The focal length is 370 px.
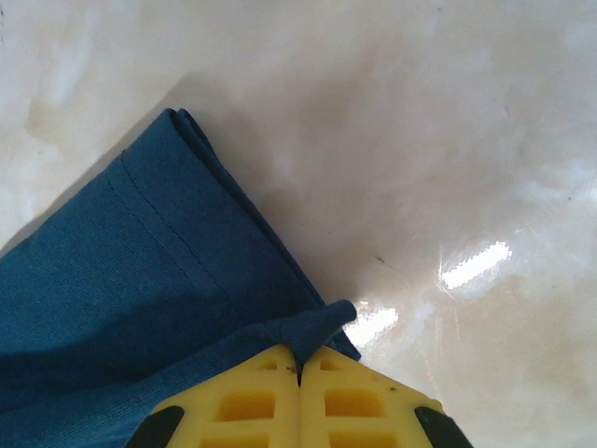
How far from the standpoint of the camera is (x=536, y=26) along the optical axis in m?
0.09

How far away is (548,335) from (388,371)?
5.0 cm

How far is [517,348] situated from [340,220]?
0.07m

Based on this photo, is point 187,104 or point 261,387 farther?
point 187,104

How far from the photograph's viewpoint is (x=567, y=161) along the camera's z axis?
0.10 metres

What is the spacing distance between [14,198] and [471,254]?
0.15 meters

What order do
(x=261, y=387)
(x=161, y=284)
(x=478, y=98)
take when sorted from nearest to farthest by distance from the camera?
(x=261, y=387) < (x=478, y=98) < (x=161, y=284)

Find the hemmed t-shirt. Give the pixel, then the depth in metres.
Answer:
[150, 281], 0.116 metres

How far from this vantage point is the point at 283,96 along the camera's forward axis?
10.1 centimetres

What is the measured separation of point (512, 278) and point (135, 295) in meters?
0.12

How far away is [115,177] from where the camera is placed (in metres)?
0.11

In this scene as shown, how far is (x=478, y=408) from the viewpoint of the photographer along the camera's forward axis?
0.396 ft

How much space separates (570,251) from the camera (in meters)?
0.10

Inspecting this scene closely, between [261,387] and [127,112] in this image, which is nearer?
[261,387]

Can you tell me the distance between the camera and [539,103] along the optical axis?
9.4 centimetres

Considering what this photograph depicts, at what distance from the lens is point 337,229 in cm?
11.0

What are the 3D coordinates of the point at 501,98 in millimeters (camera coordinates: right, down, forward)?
(53, -34, 95)

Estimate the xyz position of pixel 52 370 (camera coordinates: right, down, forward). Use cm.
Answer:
(-9.0, 5.2, 13.3)
